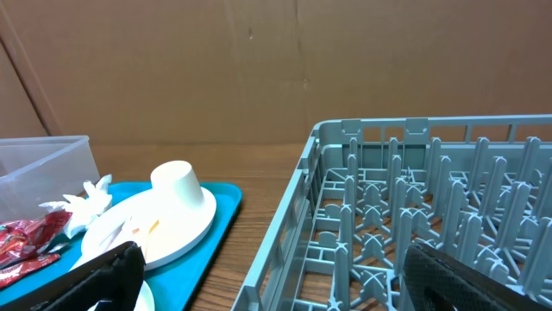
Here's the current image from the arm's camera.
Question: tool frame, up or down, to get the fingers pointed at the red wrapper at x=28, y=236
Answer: down

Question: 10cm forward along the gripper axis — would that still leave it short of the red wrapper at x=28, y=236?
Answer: yep

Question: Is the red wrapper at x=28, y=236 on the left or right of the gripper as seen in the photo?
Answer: left

